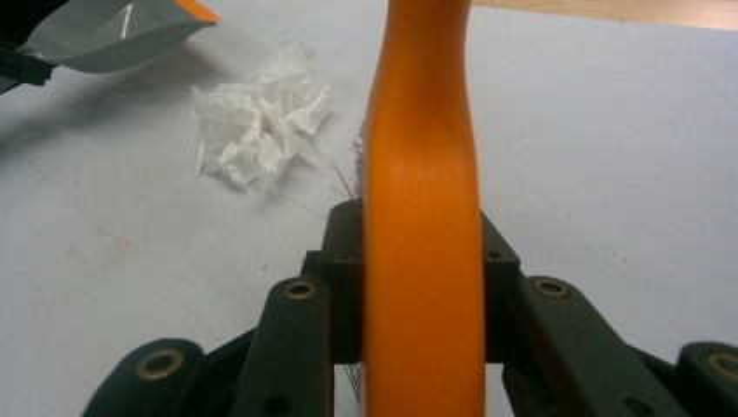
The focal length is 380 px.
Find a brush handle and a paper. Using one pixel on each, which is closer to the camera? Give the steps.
Brush handle: at (423, 285), depth ≈ 6.9 cm
Paper: at (256, 117), depth ≈ 27.5 cm
Compare the depths: 6.9 < 27.5
Answer: brush handle
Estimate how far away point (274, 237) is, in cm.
23.9
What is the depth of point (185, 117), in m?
0.35
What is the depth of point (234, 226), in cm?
25.2
